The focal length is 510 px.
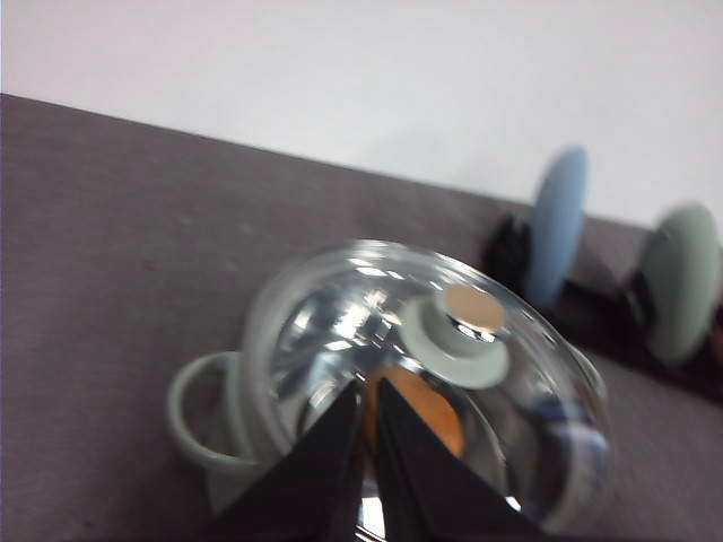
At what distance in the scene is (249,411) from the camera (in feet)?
0.88

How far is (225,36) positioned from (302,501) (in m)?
0.69

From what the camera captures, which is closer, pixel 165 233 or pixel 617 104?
pixel 165 233

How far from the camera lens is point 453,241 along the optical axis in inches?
29.21

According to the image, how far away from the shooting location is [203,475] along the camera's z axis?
14.54 inches

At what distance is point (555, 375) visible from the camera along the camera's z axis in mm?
382

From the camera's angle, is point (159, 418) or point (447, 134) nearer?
point (159, 418)

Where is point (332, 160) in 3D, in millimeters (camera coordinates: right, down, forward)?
(-67, -170, 797)

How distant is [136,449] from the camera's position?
36.8cm

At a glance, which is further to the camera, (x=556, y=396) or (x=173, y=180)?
(x=173, y=180)

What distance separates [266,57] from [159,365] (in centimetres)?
43.7

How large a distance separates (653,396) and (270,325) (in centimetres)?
51.3

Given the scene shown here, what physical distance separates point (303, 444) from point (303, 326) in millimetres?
273

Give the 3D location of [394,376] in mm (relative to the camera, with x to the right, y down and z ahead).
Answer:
(13, 75, 361)

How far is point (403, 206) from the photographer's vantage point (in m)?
0.77

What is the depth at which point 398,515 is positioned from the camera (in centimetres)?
8.6

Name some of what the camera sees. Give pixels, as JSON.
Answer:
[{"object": "potato", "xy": [425, 409]}]

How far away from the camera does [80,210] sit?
536 mm
